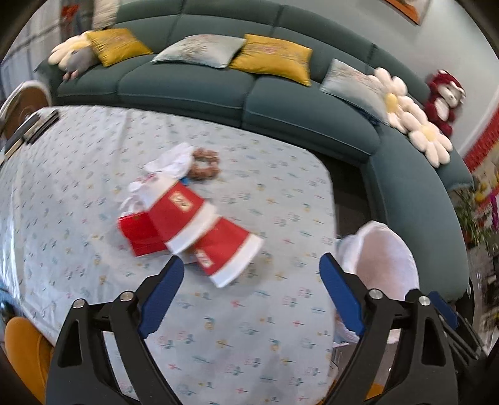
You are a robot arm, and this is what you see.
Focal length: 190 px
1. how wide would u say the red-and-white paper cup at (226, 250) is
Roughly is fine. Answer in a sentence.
Width-wise, the red-and-white paper cup at (226, 250) comes in at 7cm.
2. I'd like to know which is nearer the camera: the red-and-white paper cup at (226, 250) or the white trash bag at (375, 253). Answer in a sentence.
Looking at the red-and-white paper cup at (226, 250) and the white trash bag at (375, 253), what sits nearer the lens is the red-and-white paper cup.
